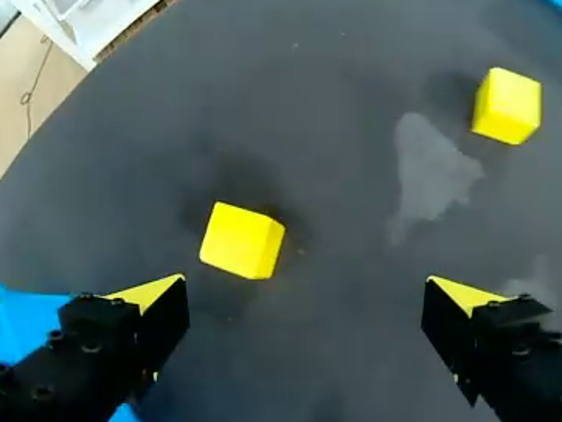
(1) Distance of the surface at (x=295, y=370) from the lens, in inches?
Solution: 6.5
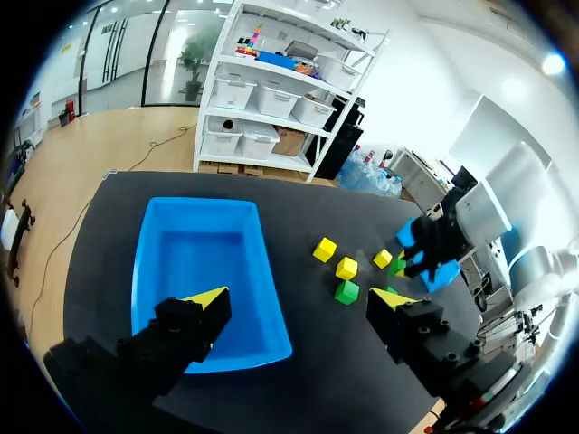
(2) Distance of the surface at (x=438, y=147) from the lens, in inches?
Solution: 100.8
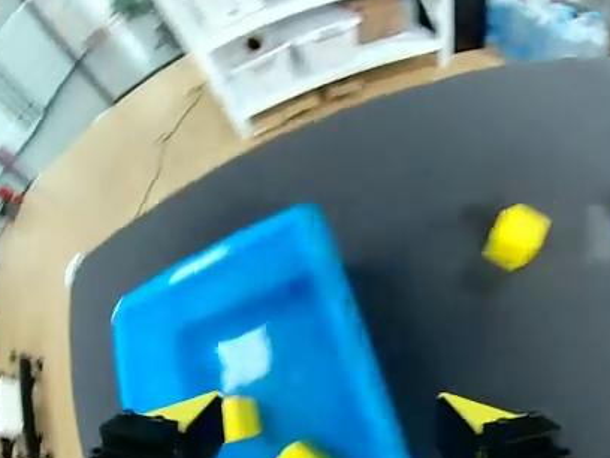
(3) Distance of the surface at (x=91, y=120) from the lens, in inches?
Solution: 102.6
